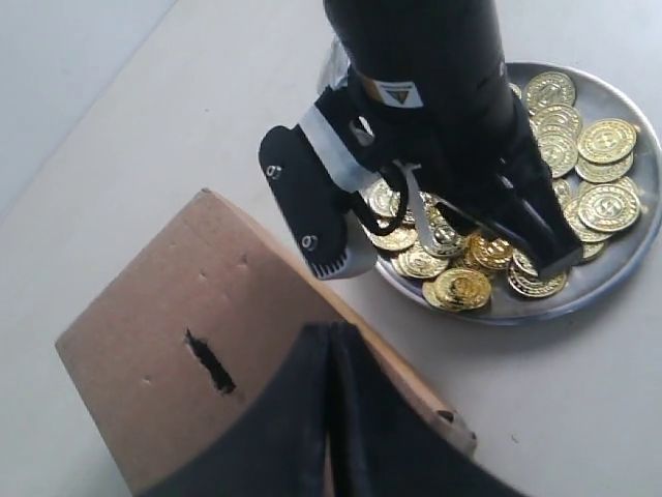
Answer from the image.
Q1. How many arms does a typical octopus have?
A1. Eight

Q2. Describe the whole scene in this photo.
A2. A black robot arm or gripper reaches over a round metal tray holding many gold-coloured coins. Beside it is a brown box with a dark slot in its top, and both rest on a pale, plain surface. Another dark part, out of focus, pokes in from the bottom edge.

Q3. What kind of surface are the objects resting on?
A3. A plain, pale, smooth surface

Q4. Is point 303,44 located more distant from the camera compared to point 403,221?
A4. Yes

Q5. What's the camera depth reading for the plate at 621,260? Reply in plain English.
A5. I'd estimate 0.308 m.

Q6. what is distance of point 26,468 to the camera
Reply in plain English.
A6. Estimated at 0.413 m.

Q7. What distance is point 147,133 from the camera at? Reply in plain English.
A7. The depth is 0.535 m.

